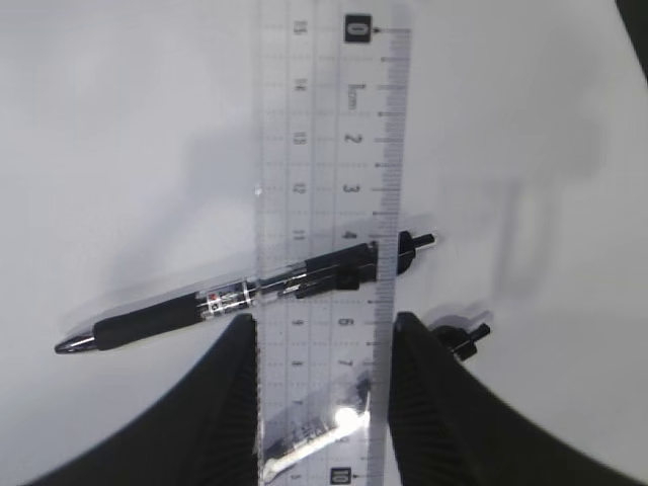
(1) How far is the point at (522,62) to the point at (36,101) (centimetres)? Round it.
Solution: 19 centimetres
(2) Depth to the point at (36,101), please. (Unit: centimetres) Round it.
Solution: 18 centimetres
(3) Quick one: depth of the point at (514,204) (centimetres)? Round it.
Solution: 20 centimetres
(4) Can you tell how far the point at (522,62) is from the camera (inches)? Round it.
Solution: 8 inches
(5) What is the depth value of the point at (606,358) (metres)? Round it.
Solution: 0.21 metres
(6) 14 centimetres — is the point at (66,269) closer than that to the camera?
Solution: nope
